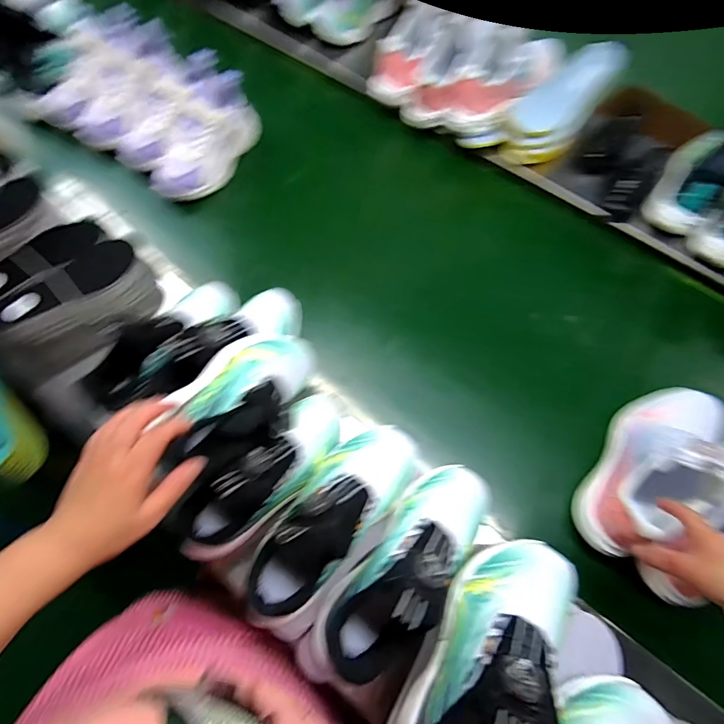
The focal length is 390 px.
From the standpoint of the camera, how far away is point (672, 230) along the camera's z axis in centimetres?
67.6

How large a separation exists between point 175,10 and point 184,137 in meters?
0.645

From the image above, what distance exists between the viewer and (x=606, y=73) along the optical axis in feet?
2.185

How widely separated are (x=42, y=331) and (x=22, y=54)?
0.609 m

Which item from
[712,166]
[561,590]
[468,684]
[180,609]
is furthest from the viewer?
[712,166]

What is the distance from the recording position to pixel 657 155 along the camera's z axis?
716mm

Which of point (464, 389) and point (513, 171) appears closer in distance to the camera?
point (513, 171)

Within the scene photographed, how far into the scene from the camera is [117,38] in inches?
27.74

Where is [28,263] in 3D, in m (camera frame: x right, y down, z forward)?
(-0.471, -0.139, 0.551)

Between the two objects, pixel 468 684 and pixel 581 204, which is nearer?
pixel 468 684

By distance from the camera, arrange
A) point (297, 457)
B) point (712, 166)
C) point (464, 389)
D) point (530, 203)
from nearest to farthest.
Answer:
point (297, 457)
point (712, 166)
point (530, 203)
point (464, 389)

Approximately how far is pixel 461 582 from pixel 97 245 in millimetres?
639

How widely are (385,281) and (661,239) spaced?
61.4 centimetres

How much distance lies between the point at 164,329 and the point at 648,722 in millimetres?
599

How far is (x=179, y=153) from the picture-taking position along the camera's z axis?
2.187ft

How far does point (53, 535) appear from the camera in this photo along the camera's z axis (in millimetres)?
278

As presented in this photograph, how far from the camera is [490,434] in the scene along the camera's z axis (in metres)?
0.961

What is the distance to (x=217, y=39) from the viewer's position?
99.6 centimetres

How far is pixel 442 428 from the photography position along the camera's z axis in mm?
1068

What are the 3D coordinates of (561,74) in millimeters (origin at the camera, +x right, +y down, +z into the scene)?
(344, -496, 674)

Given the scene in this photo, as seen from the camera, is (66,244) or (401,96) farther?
(401,96)

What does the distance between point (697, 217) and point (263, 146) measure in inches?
35.43

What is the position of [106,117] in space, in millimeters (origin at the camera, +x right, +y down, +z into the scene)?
(-473, -453, 723)
